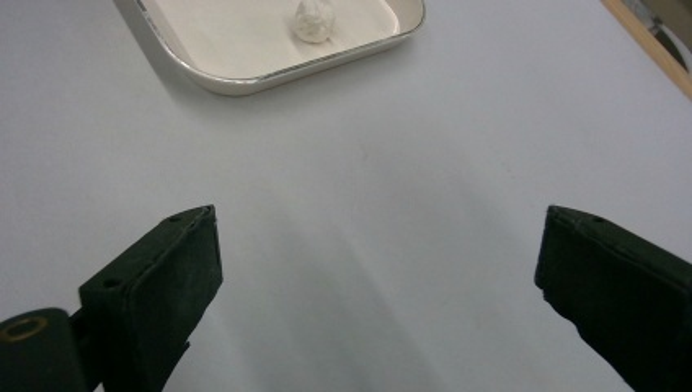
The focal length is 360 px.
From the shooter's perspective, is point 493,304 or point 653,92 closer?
point 493,304

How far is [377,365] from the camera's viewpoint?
0.458ft

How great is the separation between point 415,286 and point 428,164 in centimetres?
6.6

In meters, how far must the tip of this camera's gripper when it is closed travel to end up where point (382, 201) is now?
0.058

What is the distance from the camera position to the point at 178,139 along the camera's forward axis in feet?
0.493

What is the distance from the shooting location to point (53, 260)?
0.120m

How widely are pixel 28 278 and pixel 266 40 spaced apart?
14.2 centimetres

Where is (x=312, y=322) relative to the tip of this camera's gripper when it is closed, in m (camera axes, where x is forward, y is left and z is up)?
(0.026, 0.022, -0.043)

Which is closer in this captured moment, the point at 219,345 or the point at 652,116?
the point at 219,345

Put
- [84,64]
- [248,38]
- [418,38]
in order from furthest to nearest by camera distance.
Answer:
[418,38]
[248,38]
[84,64]

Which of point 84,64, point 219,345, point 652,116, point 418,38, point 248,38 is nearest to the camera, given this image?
point 219,345

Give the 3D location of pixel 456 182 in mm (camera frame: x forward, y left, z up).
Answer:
(189, -59, 7)

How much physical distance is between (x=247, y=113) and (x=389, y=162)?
7.3 cm

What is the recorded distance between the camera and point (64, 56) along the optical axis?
0.488ft

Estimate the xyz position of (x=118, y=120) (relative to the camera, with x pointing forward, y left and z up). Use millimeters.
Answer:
(145, 94, 31)

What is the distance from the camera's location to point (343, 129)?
0.587ft

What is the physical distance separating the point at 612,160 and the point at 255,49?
0.240m

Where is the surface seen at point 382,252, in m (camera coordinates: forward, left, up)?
(0.159, -0.017, -0.025)

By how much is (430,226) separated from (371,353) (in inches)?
2.58

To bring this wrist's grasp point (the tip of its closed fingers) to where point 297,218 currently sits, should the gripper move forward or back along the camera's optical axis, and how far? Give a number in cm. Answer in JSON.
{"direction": "forward", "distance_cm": 4.1}

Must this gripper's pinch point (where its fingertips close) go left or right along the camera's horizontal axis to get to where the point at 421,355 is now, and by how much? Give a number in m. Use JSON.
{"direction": "right", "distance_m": 0.023}

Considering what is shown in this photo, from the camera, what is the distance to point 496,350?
15.8cm

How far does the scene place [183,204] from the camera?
14.0 cm

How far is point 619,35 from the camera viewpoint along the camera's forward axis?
31.2 centimetres

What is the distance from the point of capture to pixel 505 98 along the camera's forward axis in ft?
0.749

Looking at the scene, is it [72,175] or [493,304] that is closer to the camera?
[72,175]

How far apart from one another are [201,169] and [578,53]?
0.295 m
